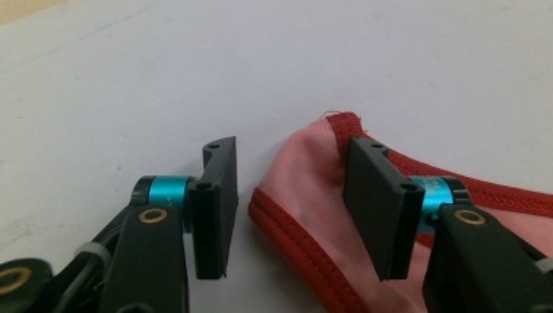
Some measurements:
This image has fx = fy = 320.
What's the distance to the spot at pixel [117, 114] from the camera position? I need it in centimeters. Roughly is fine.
Approximately 12 cm
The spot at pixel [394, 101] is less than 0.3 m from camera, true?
Yes
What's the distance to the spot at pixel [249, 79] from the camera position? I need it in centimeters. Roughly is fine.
Approximately 13 cm
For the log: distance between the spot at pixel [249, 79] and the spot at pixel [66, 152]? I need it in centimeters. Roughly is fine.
Approximately 7 cm
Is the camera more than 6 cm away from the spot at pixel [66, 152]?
Yes
